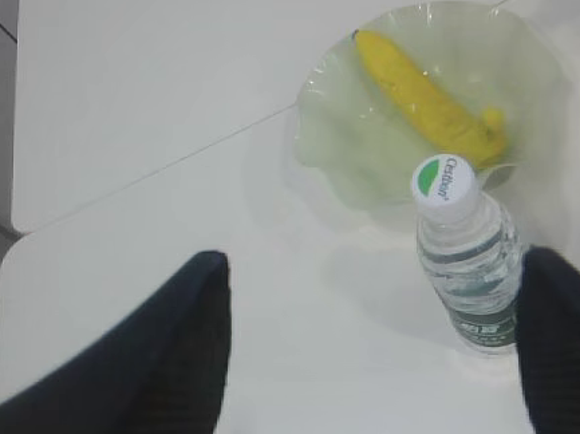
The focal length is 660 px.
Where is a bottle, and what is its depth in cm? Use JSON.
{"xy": [470, 249], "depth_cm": 34.2}
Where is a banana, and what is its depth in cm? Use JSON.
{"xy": [441, 119], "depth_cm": 52.1}
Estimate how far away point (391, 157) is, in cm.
56.4
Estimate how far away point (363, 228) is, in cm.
53.4
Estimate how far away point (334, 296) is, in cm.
50.5
